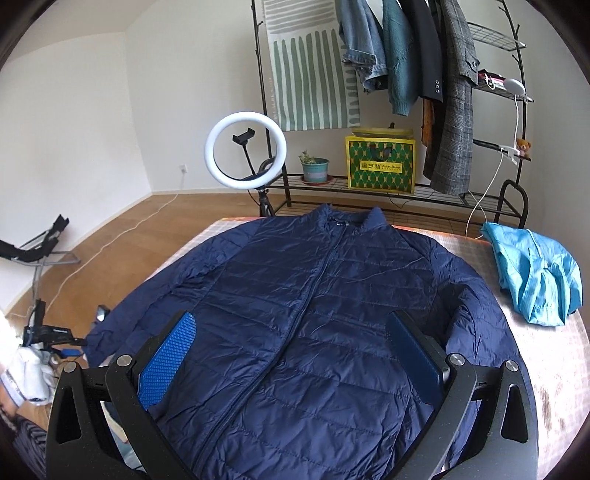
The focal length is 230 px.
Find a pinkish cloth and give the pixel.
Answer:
[545, 350]

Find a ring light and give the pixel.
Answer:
(245,146)

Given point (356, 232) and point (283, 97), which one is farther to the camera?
point (283, 97)

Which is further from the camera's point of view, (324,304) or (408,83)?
(408,83)

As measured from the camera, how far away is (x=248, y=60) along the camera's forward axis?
1200mm

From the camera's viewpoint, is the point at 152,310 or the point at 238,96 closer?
the point at 152,310

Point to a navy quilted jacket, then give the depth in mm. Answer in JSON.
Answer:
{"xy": [332, 295], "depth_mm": 388}

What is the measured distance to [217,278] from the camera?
471 millimetres

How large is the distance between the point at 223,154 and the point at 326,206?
1449mm

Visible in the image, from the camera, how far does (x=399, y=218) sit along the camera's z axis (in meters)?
1.20

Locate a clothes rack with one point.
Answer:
(501, 93)

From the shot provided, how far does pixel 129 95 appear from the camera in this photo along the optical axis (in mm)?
1662

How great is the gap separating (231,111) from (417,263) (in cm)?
168.5

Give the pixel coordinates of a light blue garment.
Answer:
(534, 273)

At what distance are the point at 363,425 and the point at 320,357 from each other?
0.374ft

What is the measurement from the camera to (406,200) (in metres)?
1.28

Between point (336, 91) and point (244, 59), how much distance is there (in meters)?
0.89

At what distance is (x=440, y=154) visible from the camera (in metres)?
0.70

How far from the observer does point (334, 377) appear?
0.25 m

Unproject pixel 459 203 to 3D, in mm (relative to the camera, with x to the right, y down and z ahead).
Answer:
(867, -217, 922)

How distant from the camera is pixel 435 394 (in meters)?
0.05

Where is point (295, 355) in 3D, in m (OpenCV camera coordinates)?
(0.006, 0.151, 0.288)
